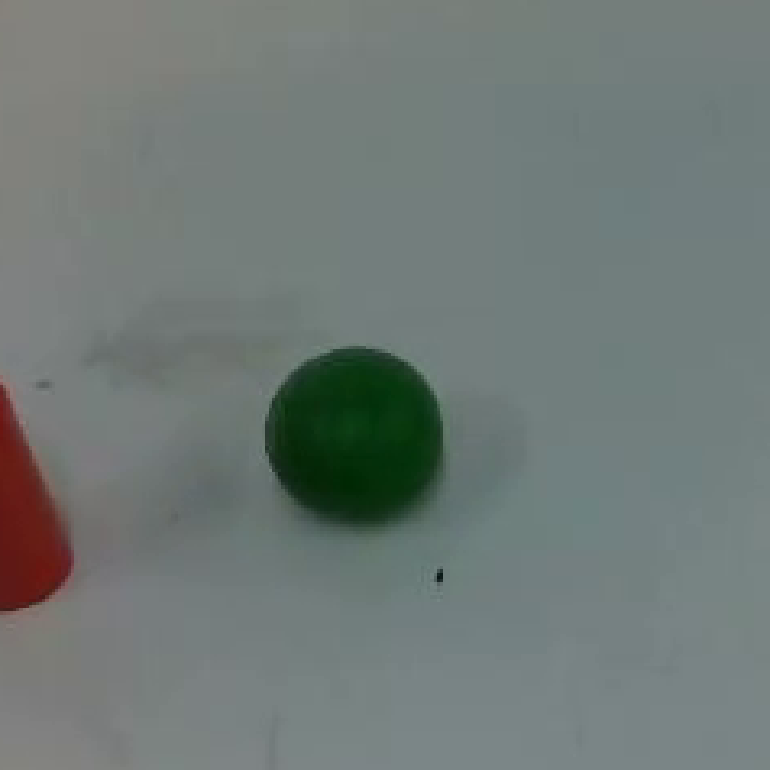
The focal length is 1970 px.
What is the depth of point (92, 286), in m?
0.559
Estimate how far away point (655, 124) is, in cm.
59.6
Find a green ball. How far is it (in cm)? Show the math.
Location: (351, 415)
Edge pixels: (266, 435), (441, 435)
Span in pixels = 441 - 266 = 175 px
Actual span ~ 4.3 cm
Depth = focal length * actual span / span in pixels = 1970 * 4.3 / 175 = 48.4 cm
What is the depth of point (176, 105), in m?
0.611
